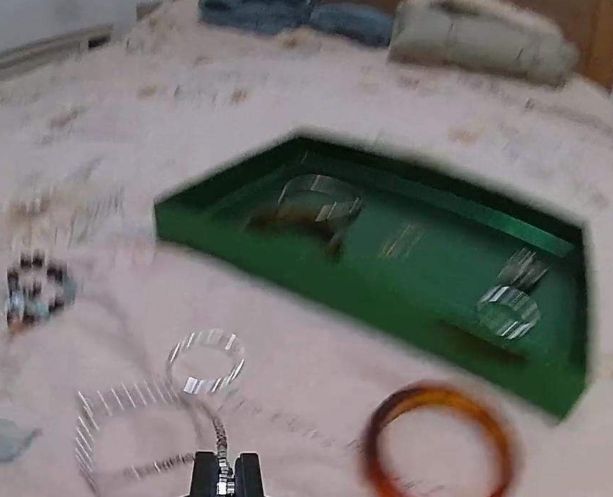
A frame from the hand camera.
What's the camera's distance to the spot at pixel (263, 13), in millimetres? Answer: That's 1377 mm.
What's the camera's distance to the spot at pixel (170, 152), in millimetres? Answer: That's 464 mm.
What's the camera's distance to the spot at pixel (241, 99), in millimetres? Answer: That's 691 mm.
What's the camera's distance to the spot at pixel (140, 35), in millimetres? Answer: That's 1450 mm.
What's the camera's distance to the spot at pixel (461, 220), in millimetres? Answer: That's 383 mm.
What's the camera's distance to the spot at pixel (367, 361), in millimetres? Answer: That's 227 mm.
